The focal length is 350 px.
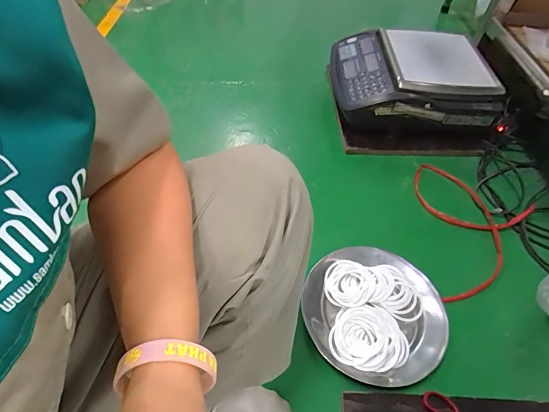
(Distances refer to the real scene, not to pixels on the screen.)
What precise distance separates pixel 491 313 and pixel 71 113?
782mm

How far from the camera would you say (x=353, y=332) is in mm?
555

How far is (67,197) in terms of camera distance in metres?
0.152

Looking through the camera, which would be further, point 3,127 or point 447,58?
point 447,58

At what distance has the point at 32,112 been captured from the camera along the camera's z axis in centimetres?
14.0

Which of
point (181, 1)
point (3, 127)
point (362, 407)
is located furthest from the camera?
point (181, 1)

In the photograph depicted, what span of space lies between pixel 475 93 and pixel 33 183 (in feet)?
2.851

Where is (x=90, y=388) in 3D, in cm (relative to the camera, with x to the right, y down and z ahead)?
(-15.0, 14.9, 29.0)

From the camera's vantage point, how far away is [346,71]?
935 millimetres

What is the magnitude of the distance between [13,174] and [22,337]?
69 mm

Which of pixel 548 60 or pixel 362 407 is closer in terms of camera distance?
pixel 362 407

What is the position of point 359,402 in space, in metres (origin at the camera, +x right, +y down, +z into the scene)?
(0.118, 0.275, 0.496)

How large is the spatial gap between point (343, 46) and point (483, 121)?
0.438m

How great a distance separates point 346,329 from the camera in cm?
55.6

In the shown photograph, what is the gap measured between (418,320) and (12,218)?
0.576 metres

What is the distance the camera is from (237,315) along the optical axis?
316 millimetres

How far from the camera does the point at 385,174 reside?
834mm

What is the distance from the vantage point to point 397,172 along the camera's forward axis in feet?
2.735

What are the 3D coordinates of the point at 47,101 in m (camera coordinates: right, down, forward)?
(-0.090, -0.042, 0.142)

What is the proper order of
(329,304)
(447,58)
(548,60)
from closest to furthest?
1. (329,304)
2. (548,60)
3. (447,58)

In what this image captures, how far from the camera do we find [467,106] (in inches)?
30.93

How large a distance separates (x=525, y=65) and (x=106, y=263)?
88.7 centimetres

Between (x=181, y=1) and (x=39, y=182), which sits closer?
(x=39, y=182)
